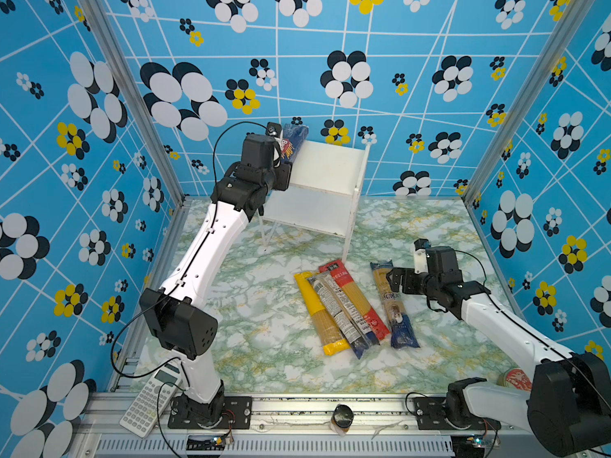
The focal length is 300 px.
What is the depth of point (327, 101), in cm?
95.5
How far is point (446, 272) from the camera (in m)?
0.672
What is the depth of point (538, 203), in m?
0.903
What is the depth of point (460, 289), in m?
0.622
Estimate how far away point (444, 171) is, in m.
1.166
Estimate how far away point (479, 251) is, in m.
1.057
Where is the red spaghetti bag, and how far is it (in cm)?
(335, 269), 98.4 cm
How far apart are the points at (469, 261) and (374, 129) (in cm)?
56.2
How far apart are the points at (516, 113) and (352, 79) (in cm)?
52.4
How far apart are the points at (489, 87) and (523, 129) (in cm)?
18.3
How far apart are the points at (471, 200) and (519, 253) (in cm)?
31.3
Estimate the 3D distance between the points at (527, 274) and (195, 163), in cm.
118.7
